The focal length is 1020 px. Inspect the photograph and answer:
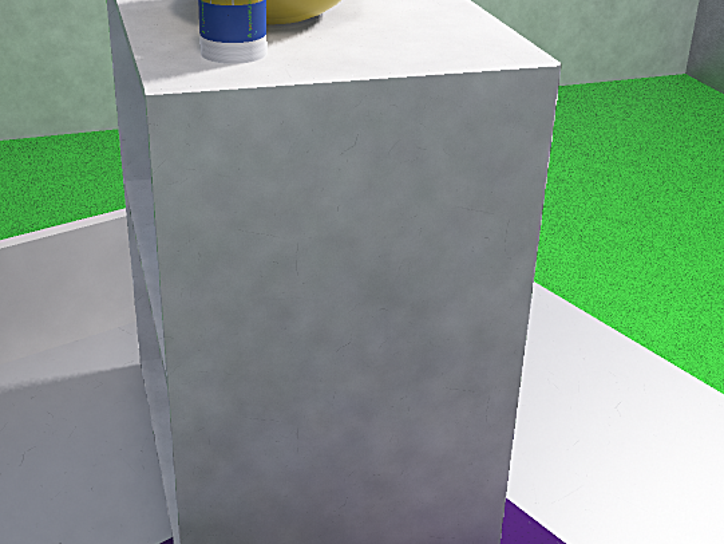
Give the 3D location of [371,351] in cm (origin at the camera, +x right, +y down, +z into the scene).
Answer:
(0.7, 6.4, 81.6)

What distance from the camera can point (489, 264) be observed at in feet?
2.649

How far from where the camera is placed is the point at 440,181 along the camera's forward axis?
75.8 centimetres

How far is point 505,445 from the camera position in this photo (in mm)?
908

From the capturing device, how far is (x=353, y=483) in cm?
87.9

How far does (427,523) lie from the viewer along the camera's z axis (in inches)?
36.54

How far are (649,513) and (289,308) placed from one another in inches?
19.06

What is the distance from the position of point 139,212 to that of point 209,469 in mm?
326

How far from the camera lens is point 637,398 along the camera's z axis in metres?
1.207

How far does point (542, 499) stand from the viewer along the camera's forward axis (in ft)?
3.446

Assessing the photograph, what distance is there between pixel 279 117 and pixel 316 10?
0.142 meters

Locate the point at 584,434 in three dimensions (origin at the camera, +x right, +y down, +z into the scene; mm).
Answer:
(248, 181, 1144)

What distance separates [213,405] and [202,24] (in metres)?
0.289

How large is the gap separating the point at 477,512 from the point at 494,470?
0.158 ft

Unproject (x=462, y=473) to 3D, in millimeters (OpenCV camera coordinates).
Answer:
(89, 179, 910)

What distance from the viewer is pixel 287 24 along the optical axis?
814mm

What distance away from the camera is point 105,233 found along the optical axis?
4.061 feet
